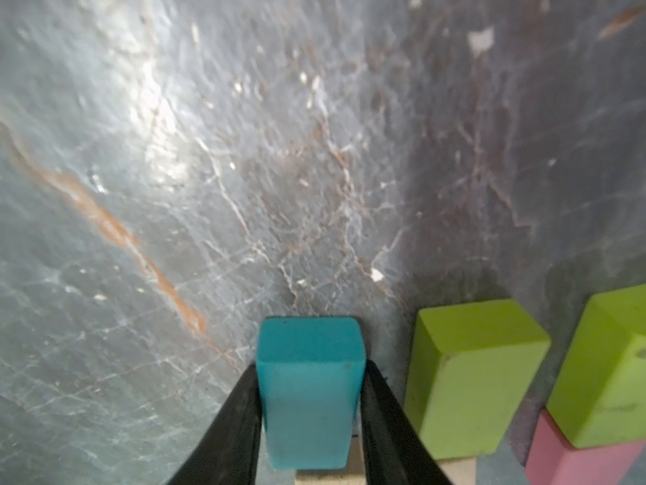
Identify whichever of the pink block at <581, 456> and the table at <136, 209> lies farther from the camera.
pink block
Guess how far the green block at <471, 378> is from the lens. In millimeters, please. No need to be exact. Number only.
79
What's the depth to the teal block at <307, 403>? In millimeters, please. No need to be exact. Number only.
83
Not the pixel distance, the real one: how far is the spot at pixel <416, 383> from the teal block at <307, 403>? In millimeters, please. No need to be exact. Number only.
35
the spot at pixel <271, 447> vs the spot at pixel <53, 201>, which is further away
spot at pixel <271, 447>
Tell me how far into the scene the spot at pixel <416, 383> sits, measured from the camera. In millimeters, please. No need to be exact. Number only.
90
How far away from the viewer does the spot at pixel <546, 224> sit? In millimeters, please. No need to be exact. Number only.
74
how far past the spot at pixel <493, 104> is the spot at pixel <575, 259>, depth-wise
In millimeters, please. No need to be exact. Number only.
24
